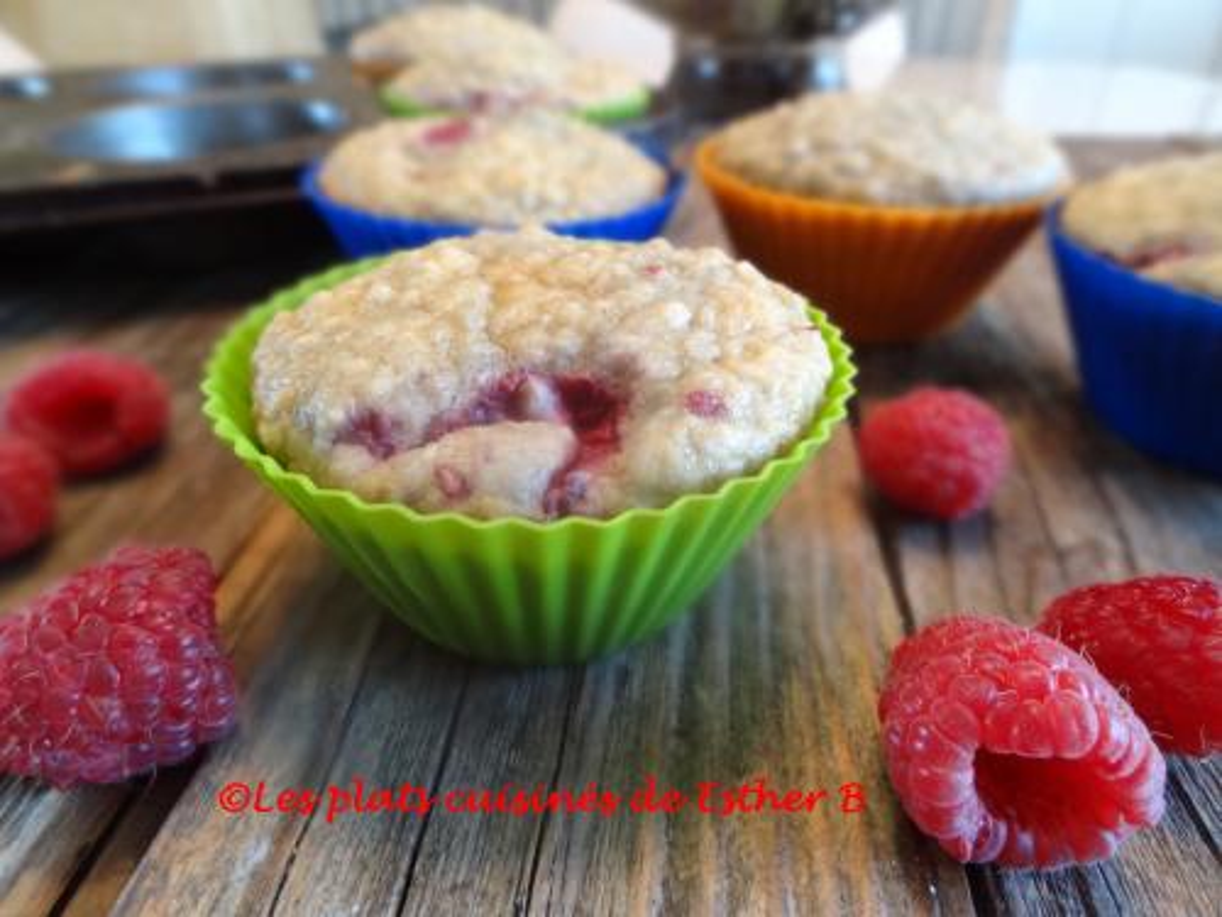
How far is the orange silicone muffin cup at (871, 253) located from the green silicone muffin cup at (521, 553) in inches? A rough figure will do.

4

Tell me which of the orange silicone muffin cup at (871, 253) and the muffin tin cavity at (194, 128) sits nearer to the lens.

orange silicone muffin cup

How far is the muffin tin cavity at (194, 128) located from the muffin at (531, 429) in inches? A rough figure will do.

7

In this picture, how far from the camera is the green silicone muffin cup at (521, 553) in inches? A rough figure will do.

6

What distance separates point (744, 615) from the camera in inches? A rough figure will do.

7

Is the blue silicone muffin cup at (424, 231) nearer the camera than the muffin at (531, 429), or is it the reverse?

muffin

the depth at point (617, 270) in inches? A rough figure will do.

7

